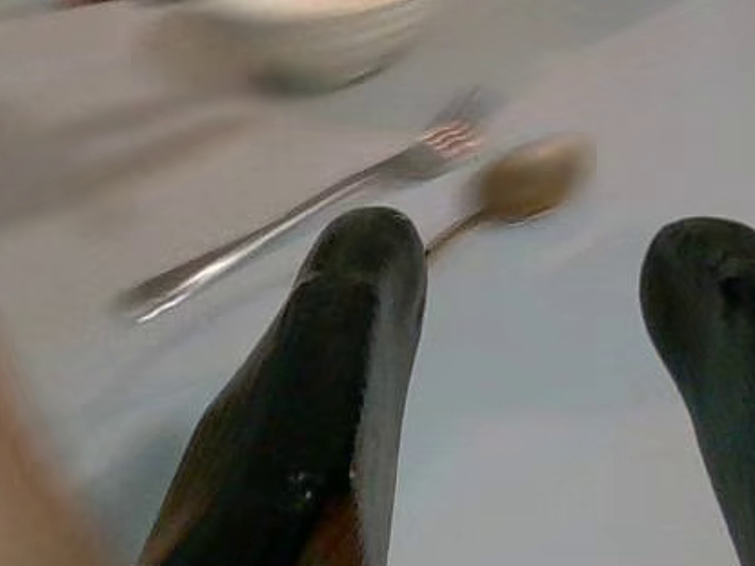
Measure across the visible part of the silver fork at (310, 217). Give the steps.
Actual span ≈ 18.7 cm
Endpoints: (135, 320), (483, 116)
Apparent span = sqrt((483 - 135)^2 + (320 - 116)^2) = 403 px
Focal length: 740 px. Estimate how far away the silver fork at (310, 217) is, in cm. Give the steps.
Depth = focal length * actual span / apparent span = 740 * 18.7 / 403 = 34.3 cm
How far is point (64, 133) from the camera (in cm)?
38.1
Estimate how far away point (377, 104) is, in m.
0.394
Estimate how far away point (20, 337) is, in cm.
27.5
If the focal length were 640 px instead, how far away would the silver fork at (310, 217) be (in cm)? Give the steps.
Depth = focal length * actual span / apparent span = 640 * 18.7 / 403 = 29.7 cm
